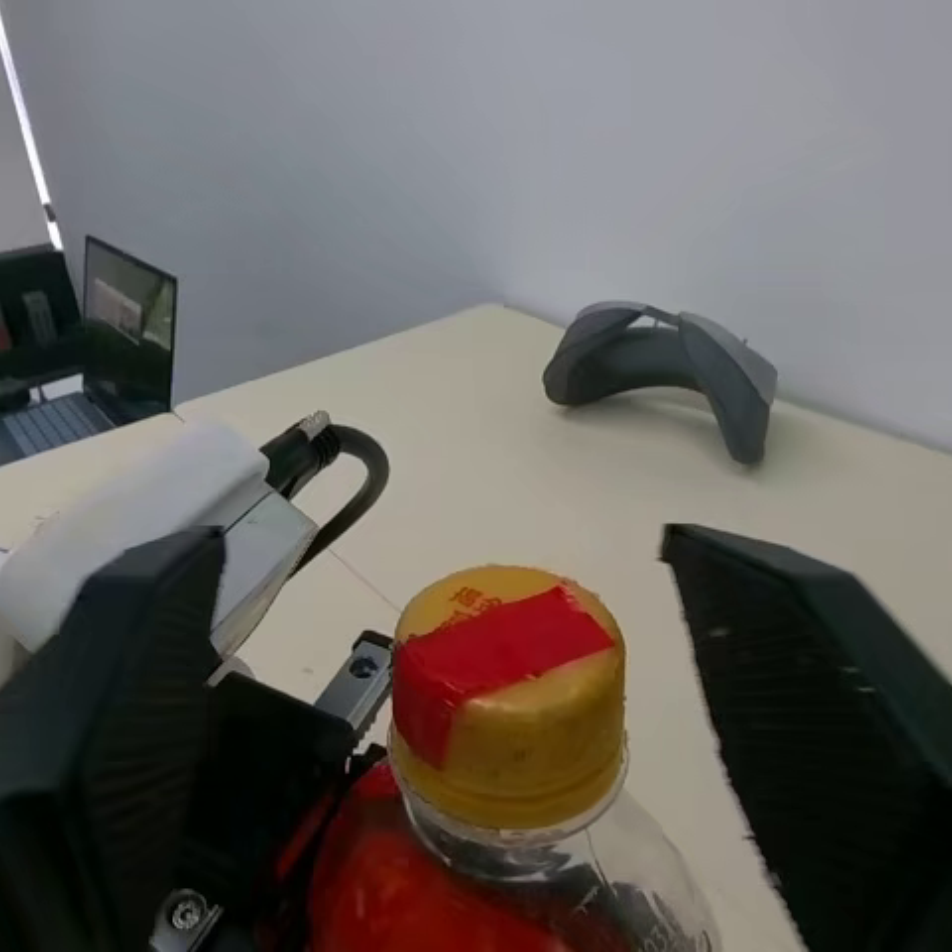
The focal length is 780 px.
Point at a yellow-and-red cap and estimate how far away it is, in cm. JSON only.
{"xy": [506, 734], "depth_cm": 8.1}
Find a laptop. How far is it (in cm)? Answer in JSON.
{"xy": [131, 296], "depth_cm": 85.7}
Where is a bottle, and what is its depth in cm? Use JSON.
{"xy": [498, 833], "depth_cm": 8.7}
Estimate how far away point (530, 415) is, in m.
0.608
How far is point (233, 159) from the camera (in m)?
1.069
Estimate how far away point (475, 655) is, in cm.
8.5
